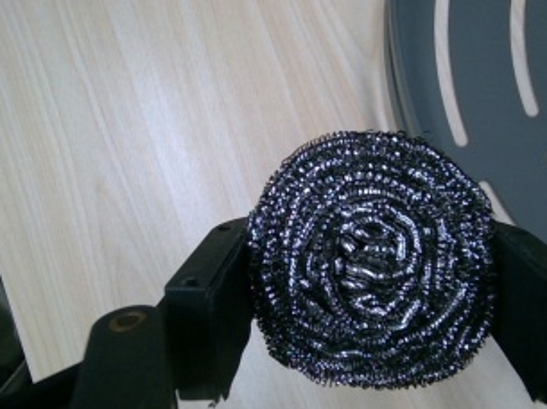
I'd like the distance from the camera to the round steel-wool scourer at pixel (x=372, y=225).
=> 7.5 cm
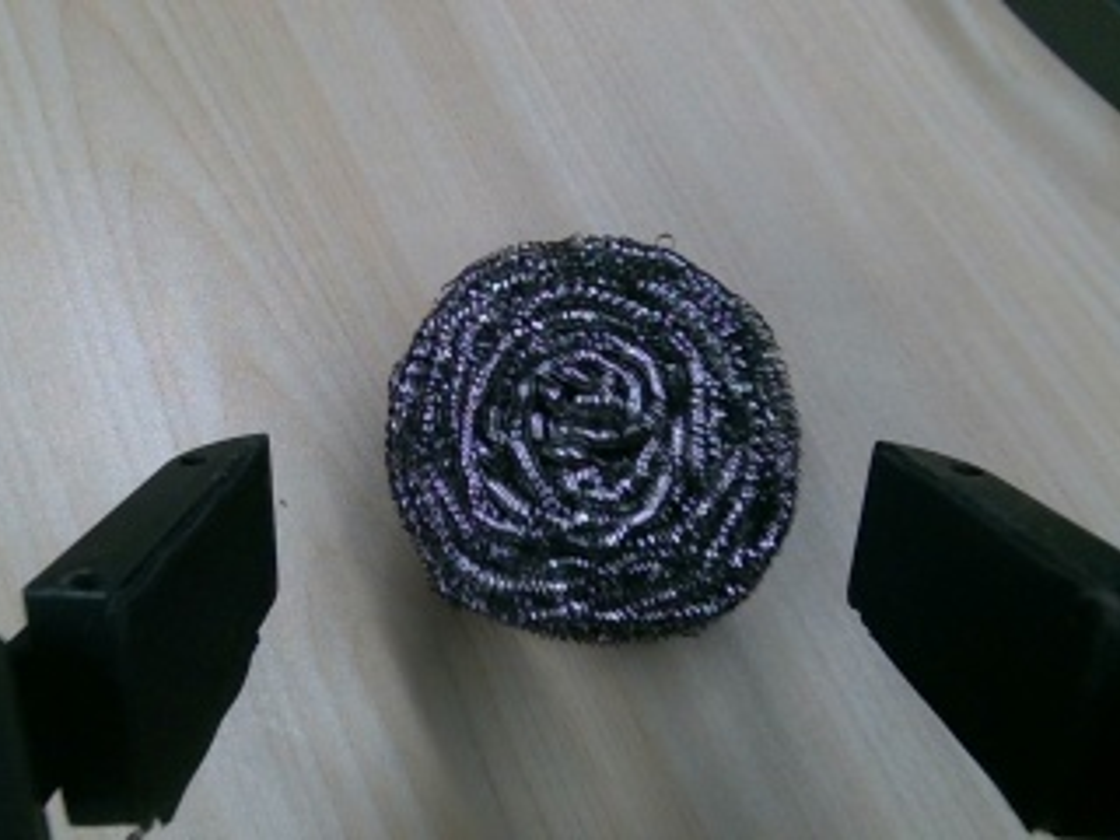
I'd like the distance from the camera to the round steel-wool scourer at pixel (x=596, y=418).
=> 9.8 cm
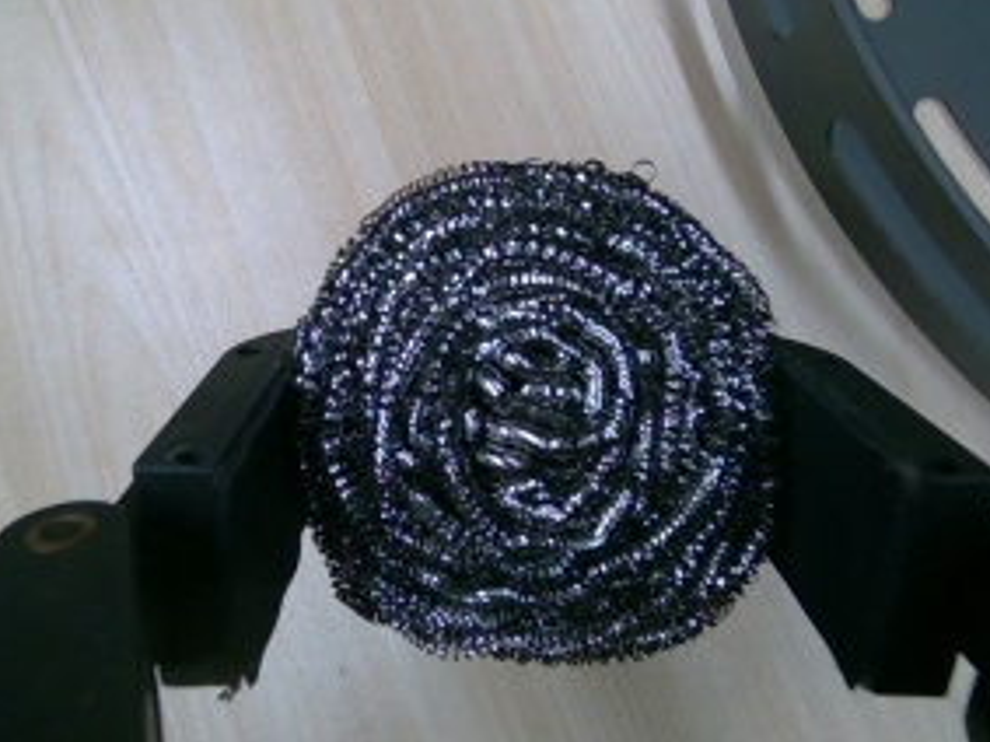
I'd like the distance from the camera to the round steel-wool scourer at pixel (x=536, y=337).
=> 7.7 cm
